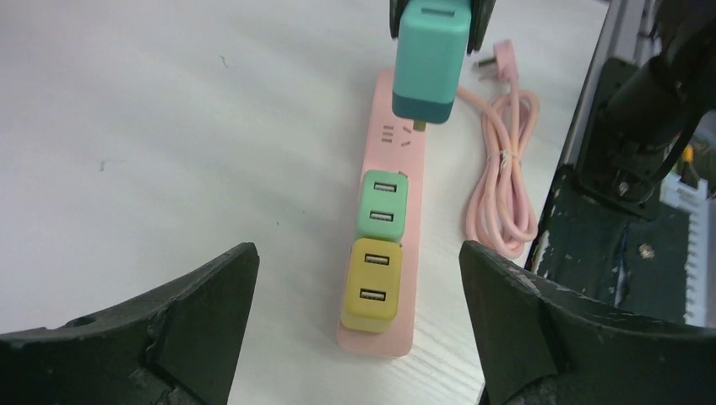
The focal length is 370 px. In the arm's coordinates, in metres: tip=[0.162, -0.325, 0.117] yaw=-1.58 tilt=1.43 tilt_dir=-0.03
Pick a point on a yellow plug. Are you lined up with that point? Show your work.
Yellow plug: pixel (371, 285)
Spot straight below the gripper: (352, 275)
Error right in the picture: about 0.009 m
Error up in the picture: about -0.005 m
Picture right, in the arm's axes = (cos(yaw), sin(yaw)) = (cos(-1.58), sin(-1.58)) = (-0.009, -1.000)
Picture up, in the arm's axes = (-sin(yaw), cos(yaw)) = (1.000, -0.009)
Move = error right * picture right + error up * picture up = 0.009 * (-0.009, -1.000) + (-0.005) * (1.000, -0.009) = (-0.005, -0.009) m
Target = tip + move = (0.162, -0.325) + (-0.005, -0.009) = (0.157, -0.334) m
Distance to move = sqrt((-0.005)^2 + (-0.009)^2) = 0.010 m
Lined up (within 0.02 m)? 0.010 < 0.02, so yes
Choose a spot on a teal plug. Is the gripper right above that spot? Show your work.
Teal plug: pixel (430, 59)
Spot straight below the gripper: (352, 275)
Error right in the picture: about 0.022 m
Error up in the picture: about 0.057 m
Picture right, in the arm's axes = (cos(yaw), sin(yaw)) = (cos(-1.58), sin(-1.58)) = (-0.009, -1.000)
Picture up, in the arm's axes = (-sin(yaw), cos(yaw)) = (1.000, -0.009)
Move = error right * picture right + error up * picture up = 0.022 * (-0.009, -1.000) + 0.057 * (1.000, -0.009) = (0.057, -0.023) m
Target = tip + move = (0.162, -0.325) + (0.057, -0.023) = (0.219, -0.348) m
Distance to move = sqrt(0.057^2 + (-0.023)^2) = 0.061 m
Lined up (within 0.02 m)? 0.061 >= 0.02, so no
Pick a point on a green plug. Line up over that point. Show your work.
Green plug: pixel (382, 205)
Spot straight below the gripper: (352, 275)
Error right in the picture: about 0.017 m
Error up in the picture: about 0.038 m
Picture right, in the arm's axes = (cos(yaw), sin(yaw)) = (cos(-1.58), sin(-1.58)) = (-0.009, -1.000)
Picture up, in the arm's axes = (-sin(yaw), cos(yaw)) = (1.000, -0.009)
Move = error right * picture right + error up * picture up = 0.017 * (-0.009, -1.000) + 0.038 * (1.000, -0.009) = (0.038, -0.017) m
Target = tip + move = (0.162, -0.325) + (0.038, -0.017) = (0.200, -0.342) m
Distance to move = sqrt(0.038^2 + (-0.017)^2) = 0.042 m
Lined up before the move (within 0.02 m)? 0.042 >= 0.02, so no
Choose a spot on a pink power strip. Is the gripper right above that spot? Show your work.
Pink power strip: pixel (384, 126)
Spot straight below the gripper: (352, 275)
Error right in the picture: about 0.028 m
Error up in the picture: about 0.134 m
Picture right, in the arm's axes = (cos(yaw), sin(yaw)) = (cos(-1.58), sin(-1.58)) = (-0.009, -1.000)
Picture up, in the arm's axes = (-sin(yaw), cos(yaw)) = (1.000, -0.009)
Move = error right * picture right + error up * picture up = 0.028 * (-0.009, -1.000) + 0.134 * (1.000, -0.009) = (0.134, -0.029) m
Target = tip + move = (0.162, -0.325) + (0.134, -0.029) = (0.296, -0.354) m
Distance to move = sqrt(0.134^2 + (-0.029)^2) = 0.137 m
Lined up (within 0.02 m)? 0.137 >= 0.02, so no
